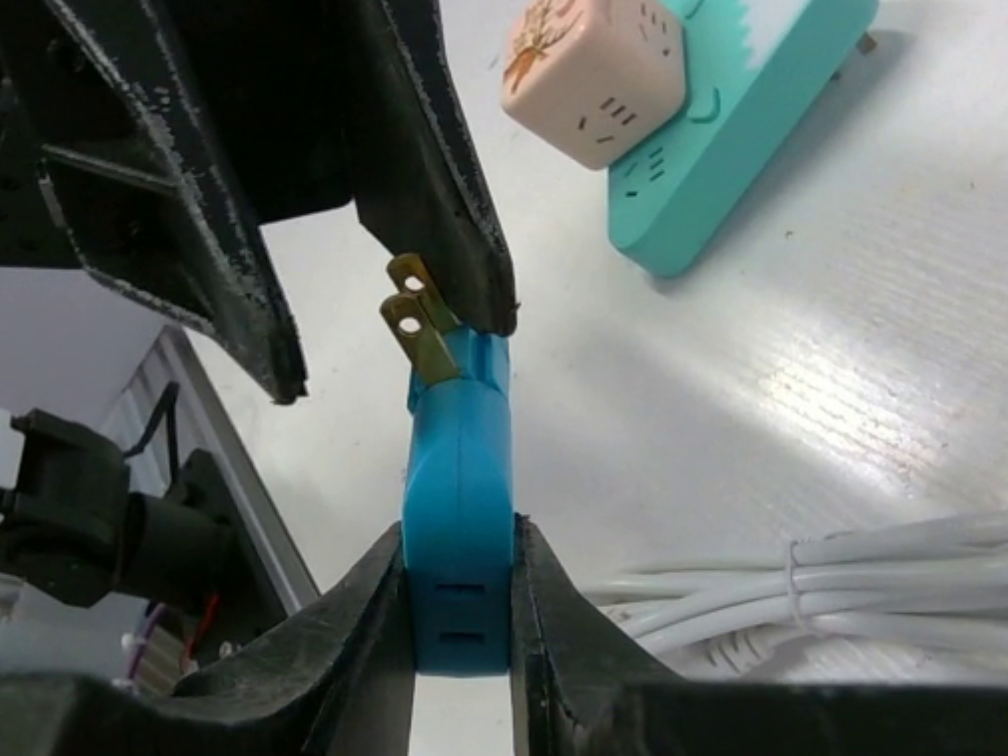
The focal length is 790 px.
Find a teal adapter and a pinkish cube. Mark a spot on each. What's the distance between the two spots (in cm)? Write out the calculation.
Teal adapter: at (749, 108), depth ≈ 30.4 cm
Pinkish cube: at (597, 58), depth ≈ 30.2 cm
Offset in the image plane ≈ 6.2 cm
Depth offset = 30.4 - 30.2 = 0.2 cm
Straight-line distance = √(offset in the image plane² + depth offset²) = √(6.2² + 0.2²) = 6.2 cm
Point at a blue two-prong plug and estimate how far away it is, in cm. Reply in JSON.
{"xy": [454, 447], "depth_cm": 11.9}
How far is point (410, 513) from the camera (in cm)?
11.5
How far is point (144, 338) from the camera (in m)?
0.723
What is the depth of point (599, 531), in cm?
32.8
